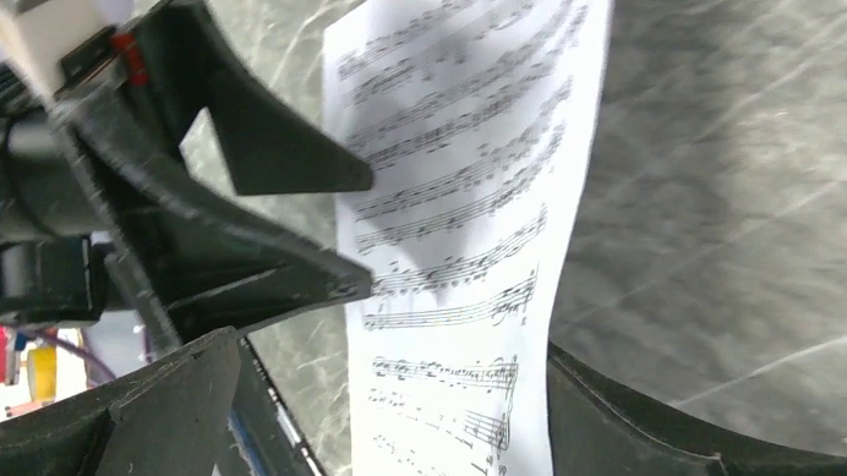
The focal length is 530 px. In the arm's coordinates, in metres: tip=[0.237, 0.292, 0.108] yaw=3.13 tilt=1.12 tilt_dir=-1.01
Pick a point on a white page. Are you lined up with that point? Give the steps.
White page: at (463, 67)
Going straight down, the gripper lands at: (559, 322)
Gap right in the image ~ -0.046 m
Gap up in the image ~ 0.113 m
Image right, in the arm's axes = (cos(yaw), sin(yaw)) = (cos(3.13), sin(3.13)) = (-1.000, 0.012)
Image up, in the arm's axes = (-sin(yaw), cos(yaw)) = (-0.012, -1.000)
Move = gap right * image right + gap up * image up = -0.046 * (-1.000, 0.012) + 0.113 * (-0.012, -1.000) = (0.045, -0.114) m
New position = tip + move = (0.237, 0.292) + (0.045, -0.114) = (0.282, 0.178) m
Distance to move = sqrt(0.045**2 + (-0.114)**2) = 0.123 m
Lined up (within 0.02 m)? 0.123 >= 0.02, so no
